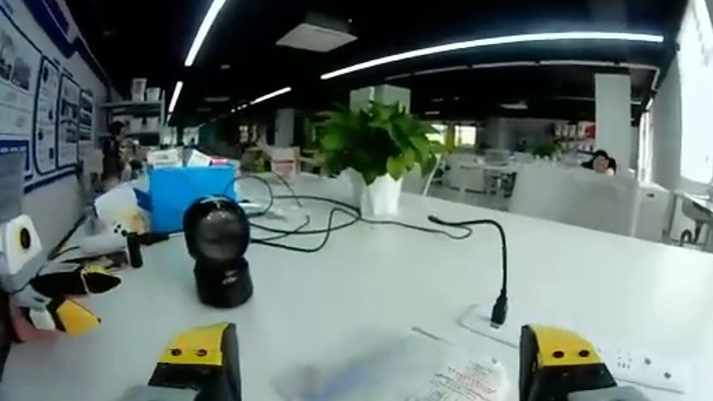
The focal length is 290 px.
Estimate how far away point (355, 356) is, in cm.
25.2
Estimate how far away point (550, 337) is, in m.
0.085
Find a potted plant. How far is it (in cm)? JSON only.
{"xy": [378, 140], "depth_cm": 72.5}
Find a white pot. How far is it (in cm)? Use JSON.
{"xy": [381, 195], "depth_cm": 79.7}
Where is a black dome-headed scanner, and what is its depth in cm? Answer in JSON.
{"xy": [216, 221], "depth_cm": 30.5}
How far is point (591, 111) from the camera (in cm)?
433.4
